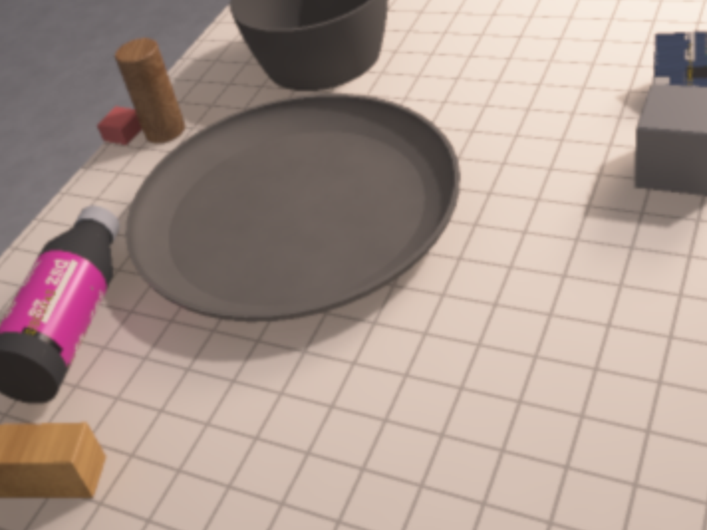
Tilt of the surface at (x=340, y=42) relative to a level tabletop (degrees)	79°
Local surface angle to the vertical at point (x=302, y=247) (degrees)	90°
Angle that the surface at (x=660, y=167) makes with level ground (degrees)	90°
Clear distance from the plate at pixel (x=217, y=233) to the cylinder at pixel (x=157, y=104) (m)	0.040 m
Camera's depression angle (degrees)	43°
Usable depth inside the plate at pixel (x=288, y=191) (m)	0.018 m
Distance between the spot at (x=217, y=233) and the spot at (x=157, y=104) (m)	0.144 m
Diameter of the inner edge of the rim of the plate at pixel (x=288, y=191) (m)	0.228 m
